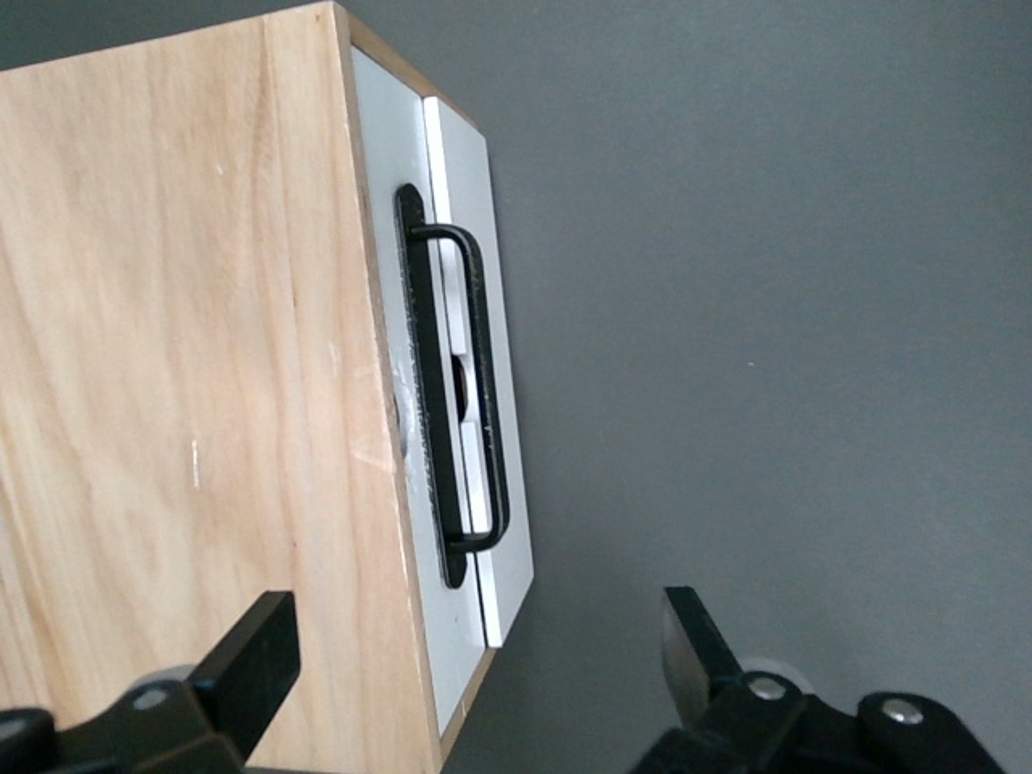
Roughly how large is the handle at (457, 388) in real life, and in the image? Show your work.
Actual span ≈ 16.4 cm
Edges: (438, 225), (476, 551)
Span in the image = sqrt((476 - 438)^2 + (551 - 225)^2) = 328 px
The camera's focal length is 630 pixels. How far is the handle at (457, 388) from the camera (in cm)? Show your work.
Depth = focal length * actual span / span in the image = 630 * 16.4 / 328 = 31.5 cm
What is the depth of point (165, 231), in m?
0.275
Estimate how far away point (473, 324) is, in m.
0.300
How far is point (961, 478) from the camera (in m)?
0.416
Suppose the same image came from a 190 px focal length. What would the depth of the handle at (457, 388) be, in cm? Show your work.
Depth = focal length * actual span / span in the image = 190 * 16.4 / 328 = 9.5 cm
